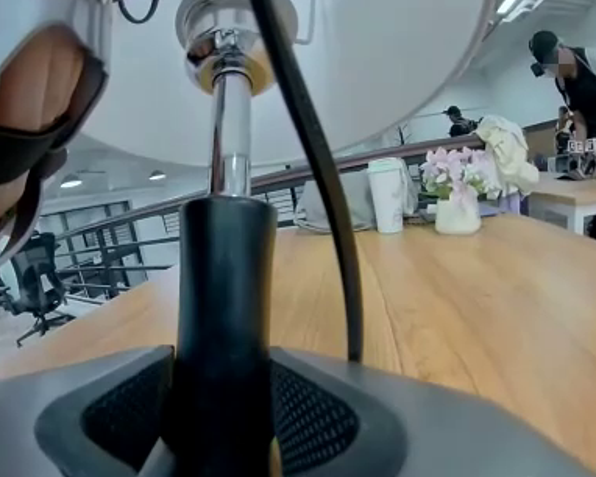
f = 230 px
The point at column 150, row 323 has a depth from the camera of 31.2cm.
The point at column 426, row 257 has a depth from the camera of 44.5cm.
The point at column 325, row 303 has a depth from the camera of 34.0cm.
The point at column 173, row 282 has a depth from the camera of 49.8cm.
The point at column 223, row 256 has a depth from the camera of 9.0cm.
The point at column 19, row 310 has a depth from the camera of 102.3cm.
